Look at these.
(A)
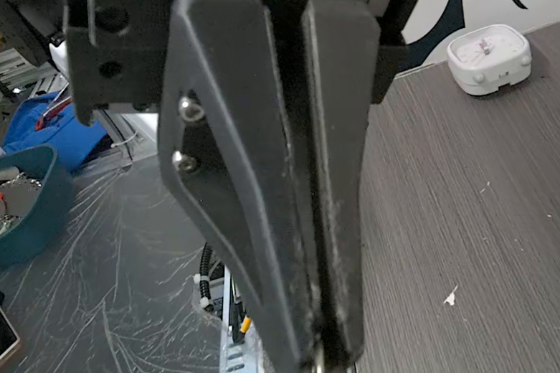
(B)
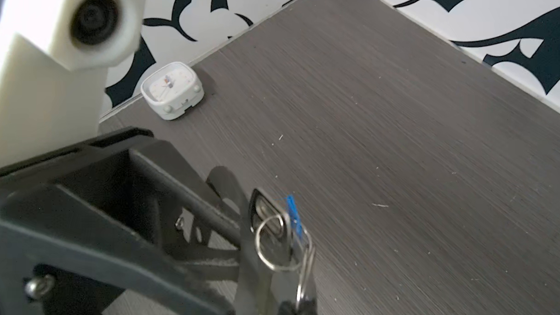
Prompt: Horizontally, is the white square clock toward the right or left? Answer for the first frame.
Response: Right

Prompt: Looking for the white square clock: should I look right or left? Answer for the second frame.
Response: Left

